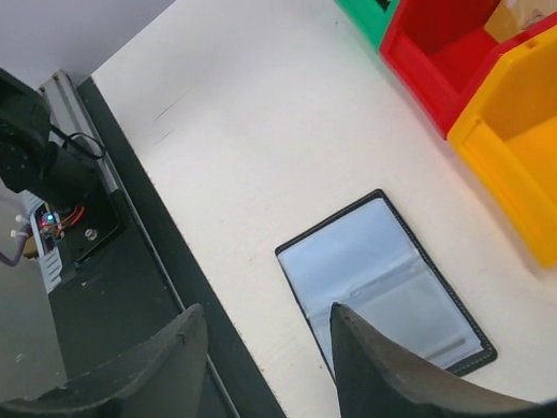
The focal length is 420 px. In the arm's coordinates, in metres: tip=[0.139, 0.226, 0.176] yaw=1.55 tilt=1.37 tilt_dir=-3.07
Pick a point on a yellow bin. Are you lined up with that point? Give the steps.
Yellow bin: at (534, 133)
Going straight down, the gripper lands at: (369, 391)
Offset right in the picture ~ 0.143 m
Offset up in the picture ~ 0.174 m
Picture right, in the arm's axes = (cos(yaw), sin(yaw)) = (cos(1.55), sin(1.55)) = (0.021, 1.000)
Picture up, in the arm's axes = (-sin(yaw), cos(yaw)) = (-1.000, 0.021)
Move = offset right * picture right + offset up * picture up = 0.143 * (0.021, 1.000) + 0.174 * (-1.000, 0.021) = (-0.171, 0.147) m
Goal = tip + move = (0.139, 0.226) + (-0.171, 0.147) = (-0.032, 0.373) m
Distance to move = sqrt((-0.171)**2 + 0.147**2) = 0.225 m
Lined up (within 0.02 m)? 0.225 >= 0.02, so no
